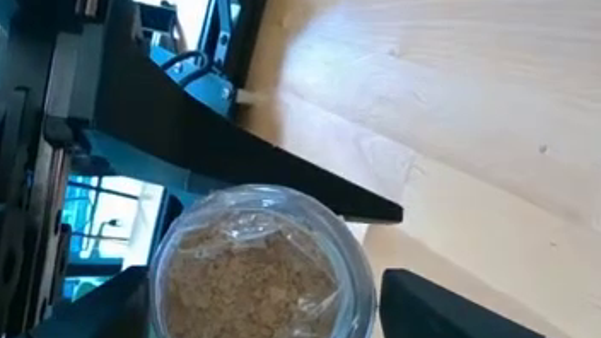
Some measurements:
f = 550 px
Input: For this image, determine the depth of point (55, 38). In centimeters, please. Digits only.
Output: 11.9
Input: Where along the depth axis is point (504, 24), counting from the camera, in centimeters? Digits only.
Output: 30.3
Input: how far away is point (581, 192) from the camera in this shot
In centimeters, please. Digits only.
Output: 26.4
Input: Compute the depth of point (139, 166) in camera coordinates. In centimeters, please. Digits only.
Output: 11.7
Input: What's the z-distance of point (29, 50) from the camera, in centimeters? Digits only.
Output: 11.9
Input: Let me know the depth of point (180, 128). In centimeters, please. Digits only.
Output: 11.8
Input: Depth to point (70, 99), please. In centimeters, please. Digits only.
Output: 10.7
Input: How far is point (180, 128) to point (29, 50), in centimeters? Digits only.
Output: 4.0
